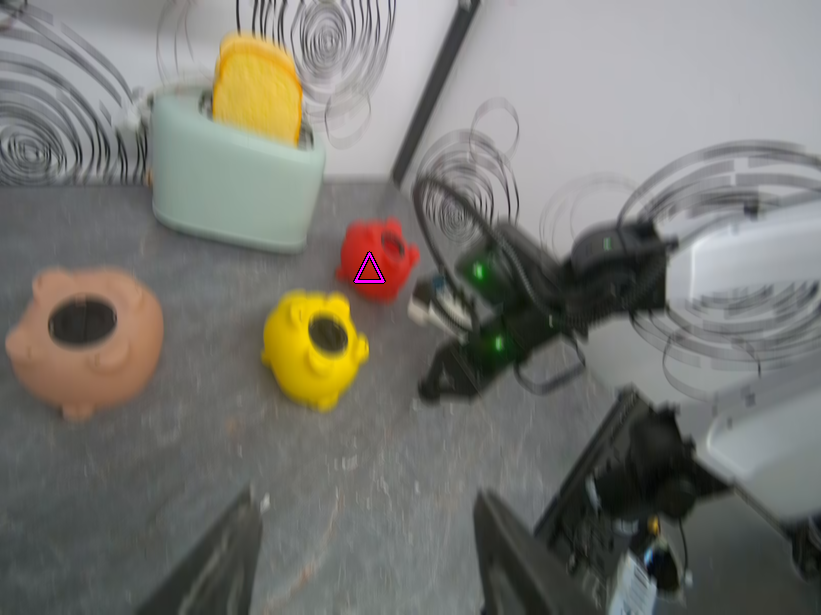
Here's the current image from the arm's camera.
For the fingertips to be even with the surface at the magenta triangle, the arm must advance 42.5 cm.
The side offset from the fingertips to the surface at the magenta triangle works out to 0.6 cm to the right.
